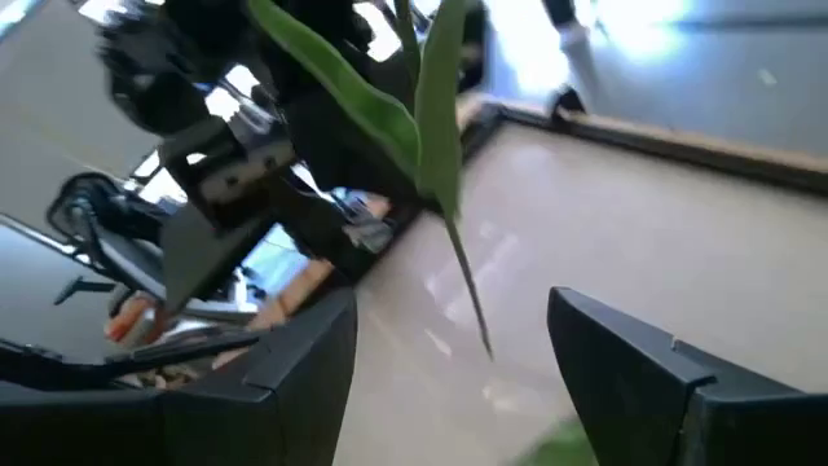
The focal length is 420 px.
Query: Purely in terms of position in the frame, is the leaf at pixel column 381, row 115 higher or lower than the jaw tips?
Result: Higher.
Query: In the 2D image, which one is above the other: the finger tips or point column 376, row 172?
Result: Point column 376, row 172.
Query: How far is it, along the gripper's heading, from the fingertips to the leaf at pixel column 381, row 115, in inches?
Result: About 3.7 inches.
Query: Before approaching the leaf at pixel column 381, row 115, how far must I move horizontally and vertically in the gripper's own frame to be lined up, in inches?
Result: Left 1.1 inches, then up 1.5 inches.
